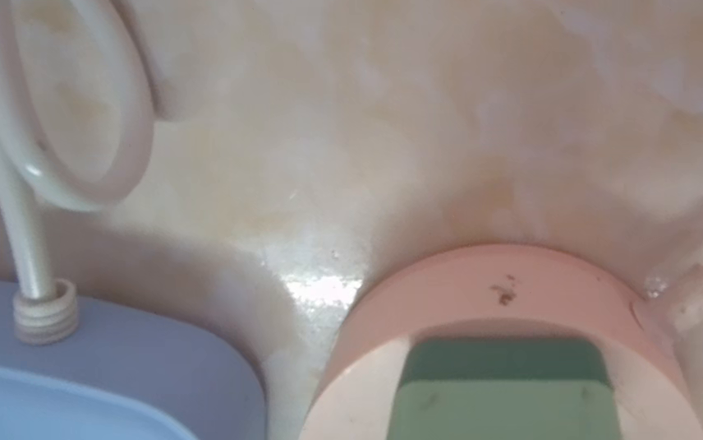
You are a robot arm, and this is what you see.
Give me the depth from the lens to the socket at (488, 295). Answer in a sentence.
The socket at (488, 295) has a depth from the camera of 117 mm.
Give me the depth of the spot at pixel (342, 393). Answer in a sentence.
The spot at pixel (342, 393) has a depth from the camera of 126 mm.
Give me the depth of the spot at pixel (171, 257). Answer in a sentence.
The spot at pixel (171, 257) has a depth from the camera of 160 mm.
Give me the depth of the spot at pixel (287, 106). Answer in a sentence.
The spot at pixel (287, 106) has a depth from the camera of 135 mm.
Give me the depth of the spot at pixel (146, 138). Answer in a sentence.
The spot at pixel (146, 138) has a depth from the camera of 139 mm.
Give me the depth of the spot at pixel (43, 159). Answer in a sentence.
The spot at pixel (43, 159) has a depth from the camera of 114 mm.
